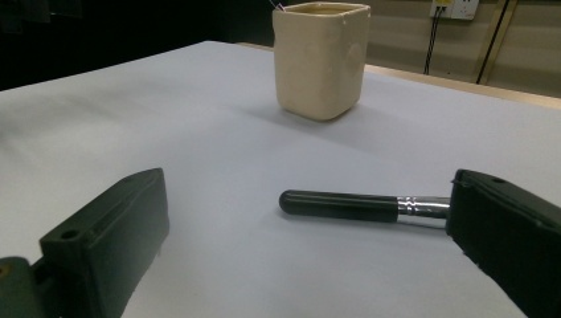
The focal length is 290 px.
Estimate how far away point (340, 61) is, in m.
0.278
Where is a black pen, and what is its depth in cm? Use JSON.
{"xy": [312, 203], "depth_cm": 19.7}
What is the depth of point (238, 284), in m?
0.163
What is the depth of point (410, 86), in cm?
39.4
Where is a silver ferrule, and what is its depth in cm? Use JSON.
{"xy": [428, 207], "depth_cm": 18.4}
